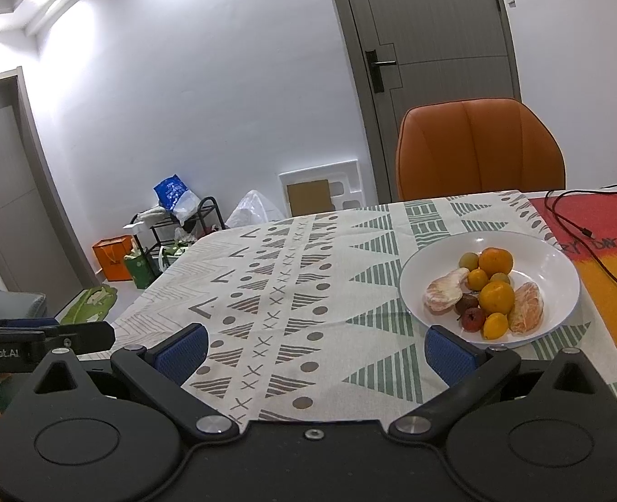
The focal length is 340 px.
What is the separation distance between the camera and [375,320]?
0.37 meters

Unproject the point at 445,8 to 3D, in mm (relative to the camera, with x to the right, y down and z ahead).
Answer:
(697, -1241, 1308)

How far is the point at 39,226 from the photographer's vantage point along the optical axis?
211.5 centimetres

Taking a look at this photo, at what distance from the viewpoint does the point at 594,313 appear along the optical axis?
9.88 inches

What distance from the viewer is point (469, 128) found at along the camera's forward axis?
2.621 ft

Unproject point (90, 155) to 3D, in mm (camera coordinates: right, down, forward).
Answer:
(-1676, -723, 2140)

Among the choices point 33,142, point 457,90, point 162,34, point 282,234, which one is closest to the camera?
point 282,234

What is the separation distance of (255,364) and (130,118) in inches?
86.92

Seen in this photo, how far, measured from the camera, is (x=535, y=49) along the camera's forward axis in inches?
42.30

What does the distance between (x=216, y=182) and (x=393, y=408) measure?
1993 mm

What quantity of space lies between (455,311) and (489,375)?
283 mm

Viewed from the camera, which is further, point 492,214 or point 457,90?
point 457,90

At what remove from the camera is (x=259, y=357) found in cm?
36.7

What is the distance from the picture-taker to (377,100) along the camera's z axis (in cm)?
163.9

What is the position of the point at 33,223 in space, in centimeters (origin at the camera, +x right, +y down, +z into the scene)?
(-221.4, -20.7, 205.4)

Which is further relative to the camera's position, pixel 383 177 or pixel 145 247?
pixel 145 247

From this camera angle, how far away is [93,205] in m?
2.35

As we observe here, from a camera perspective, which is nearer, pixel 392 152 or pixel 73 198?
pixel 392 152

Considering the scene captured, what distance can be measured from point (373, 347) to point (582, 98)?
1242 millimetres

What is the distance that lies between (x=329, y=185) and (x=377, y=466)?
1898mm

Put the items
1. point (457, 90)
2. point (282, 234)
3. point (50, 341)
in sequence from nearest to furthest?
point (50, 341)
point (282, 234)
point (457, 90)

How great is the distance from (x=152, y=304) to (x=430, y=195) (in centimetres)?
66.2

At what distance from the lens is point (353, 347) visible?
1.131 ft
